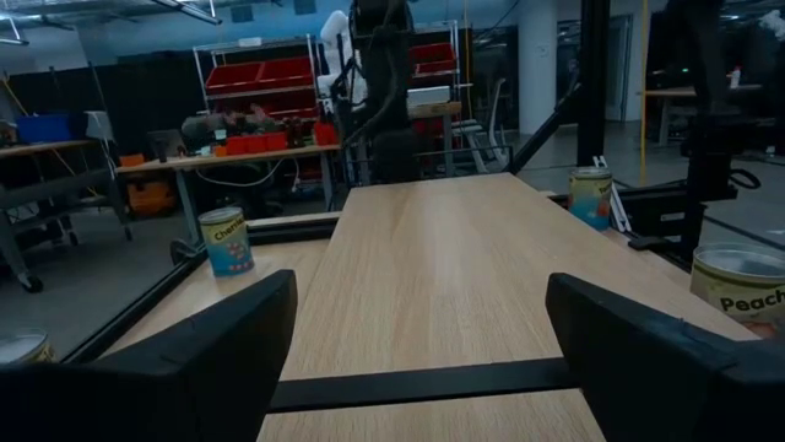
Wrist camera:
Please check if the can @ column 225, row 232's width goes beyond 10cm. (yes/no)
No
